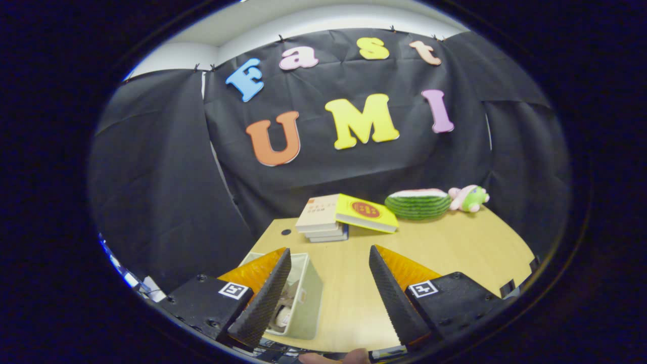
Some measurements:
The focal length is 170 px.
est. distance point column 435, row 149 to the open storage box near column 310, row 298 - 0.971 m.
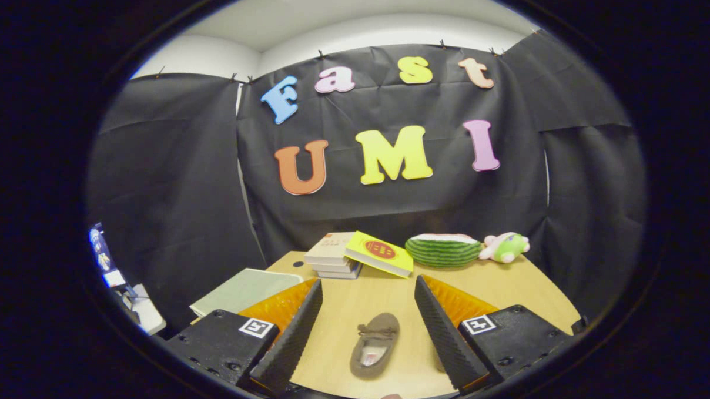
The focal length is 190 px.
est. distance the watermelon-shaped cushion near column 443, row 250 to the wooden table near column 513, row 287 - 0.293 m.
